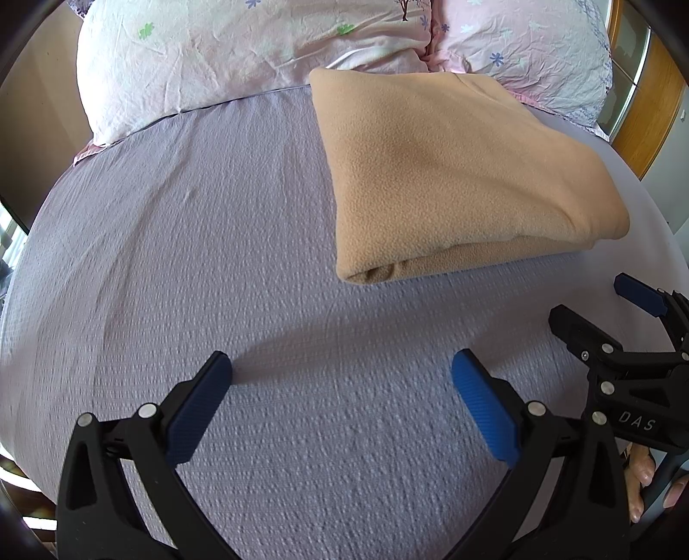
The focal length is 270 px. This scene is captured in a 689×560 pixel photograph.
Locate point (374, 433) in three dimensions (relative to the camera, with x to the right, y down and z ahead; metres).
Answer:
(0.013, 0.062, 0.095)

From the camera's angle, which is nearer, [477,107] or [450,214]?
[450,214]

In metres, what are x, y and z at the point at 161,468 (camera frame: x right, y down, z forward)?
(-0.044, 0.045, 0.040)

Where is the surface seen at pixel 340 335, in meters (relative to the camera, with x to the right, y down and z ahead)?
(-0.001, 0.024, 0.116)

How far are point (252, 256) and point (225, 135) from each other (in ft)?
0.514

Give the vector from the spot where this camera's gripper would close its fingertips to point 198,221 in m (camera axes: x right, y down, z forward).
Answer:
(-0.093, -0.073, 0.018)

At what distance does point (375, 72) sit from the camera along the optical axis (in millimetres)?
260

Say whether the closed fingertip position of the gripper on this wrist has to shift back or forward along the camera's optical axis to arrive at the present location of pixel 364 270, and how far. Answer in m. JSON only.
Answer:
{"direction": "back", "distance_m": 0.026}

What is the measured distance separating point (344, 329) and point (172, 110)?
34.7 cm

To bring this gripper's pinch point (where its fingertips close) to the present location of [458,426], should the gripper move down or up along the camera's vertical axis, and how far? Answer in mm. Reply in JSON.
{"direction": "down", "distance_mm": 28}

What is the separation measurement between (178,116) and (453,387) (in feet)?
1.273

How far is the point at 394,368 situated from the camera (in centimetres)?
10.8

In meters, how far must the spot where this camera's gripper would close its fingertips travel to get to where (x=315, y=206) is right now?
0.084

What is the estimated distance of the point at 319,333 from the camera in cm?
11.6

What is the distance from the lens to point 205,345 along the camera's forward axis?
112mm

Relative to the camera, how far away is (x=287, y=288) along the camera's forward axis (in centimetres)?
12.7

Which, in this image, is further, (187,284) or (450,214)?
(187,284)

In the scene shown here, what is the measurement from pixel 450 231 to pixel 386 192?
30 millimetres

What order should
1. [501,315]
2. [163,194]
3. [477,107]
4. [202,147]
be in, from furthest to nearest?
[202,147]
[163,194]
[477,107]
[501,315]

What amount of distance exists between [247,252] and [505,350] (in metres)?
0.144

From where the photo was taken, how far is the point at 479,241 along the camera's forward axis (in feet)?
0.342

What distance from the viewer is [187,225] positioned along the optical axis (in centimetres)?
14.8

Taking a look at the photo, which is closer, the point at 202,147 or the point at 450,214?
the point at 450,214

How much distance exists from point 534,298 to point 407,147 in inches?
4.29

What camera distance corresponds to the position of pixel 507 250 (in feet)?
0.373

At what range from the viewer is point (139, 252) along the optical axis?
140 millimetres

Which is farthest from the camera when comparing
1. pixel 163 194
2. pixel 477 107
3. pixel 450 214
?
pixel 163 194
